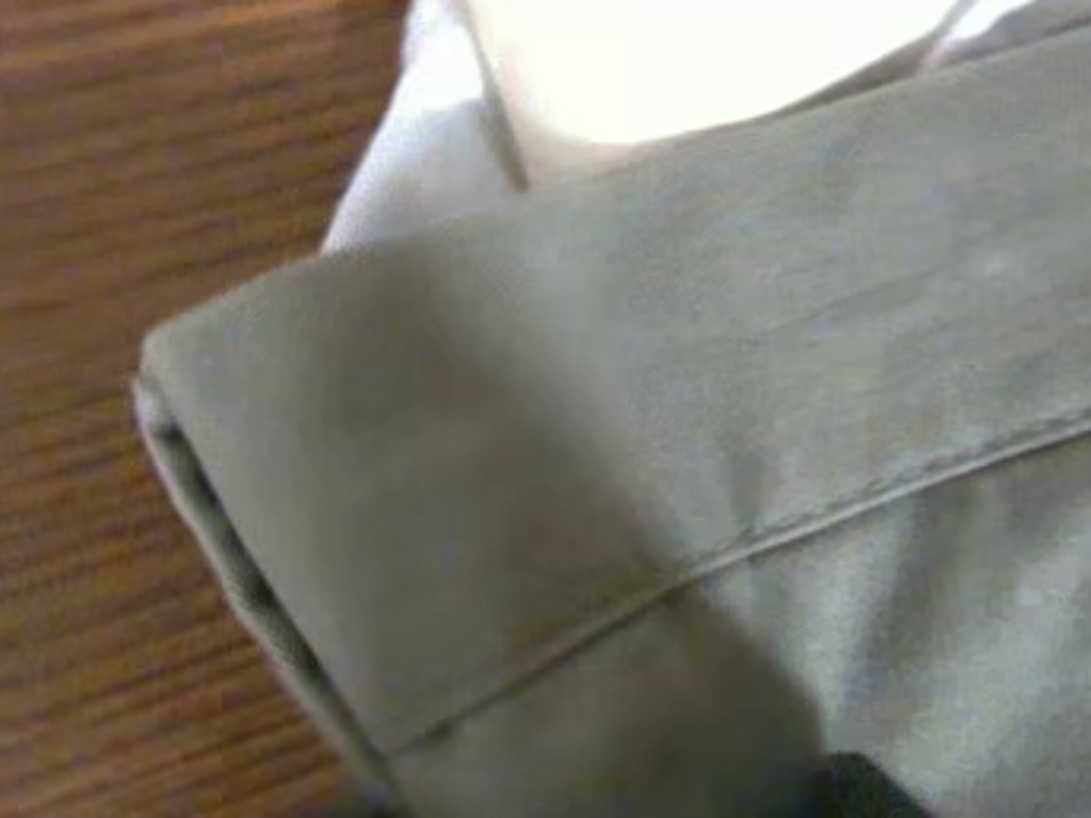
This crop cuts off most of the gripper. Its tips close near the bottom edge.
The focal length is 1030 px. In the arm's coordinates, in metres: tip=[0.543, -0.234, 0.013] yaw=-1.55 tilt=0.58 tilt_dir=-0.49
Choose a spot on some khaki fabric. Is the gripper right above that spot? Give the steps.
Khaki fabric: pixel (1013, 432)
Spot straight below the gripper: (616, 802)
Gap right in the picture ~ 0.035 m
Gap up in the picture ~ 0.034 m
Picture right, in the arm's axes = (cos(yaw), sin(yaw)) = (cos(-1.55), sin(-1.55)) = (0.021, -1.000)
Picture up, in the arm's axes = (-sin(yaw), cos(yaw)) = (1.000, 0.021)
Move = gap right * picture right + gap up * picture up = 0.035 * (0.021, -1.000) + 0.034 * (1.000, 0.021) = (0.035, -0.034) m
New position = tip + move = (0.543, -0.234) + (0.035, -0.034) = (0.578, -0.268) m
Distance to move = sqrt(0.035**2 + (-0.034)**2) = 0.049 m
Lined up (within 0.02 m)? 0.049 >= 0.02, so no
